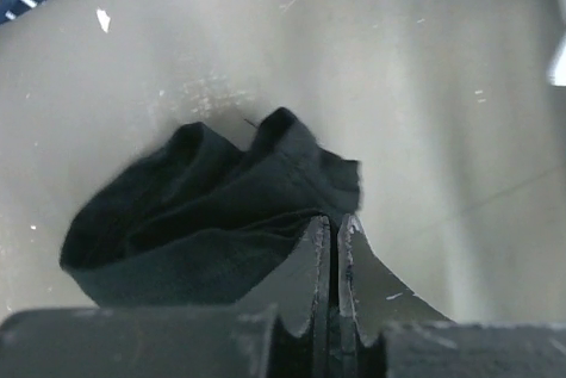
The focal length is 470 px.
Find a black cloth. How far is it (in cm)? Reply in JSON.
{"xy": [192, 225], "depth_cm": 15.5}
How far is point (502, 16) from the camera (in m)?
0.253
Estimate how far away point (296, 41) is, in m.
0.189
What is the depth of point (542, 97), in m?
0.280
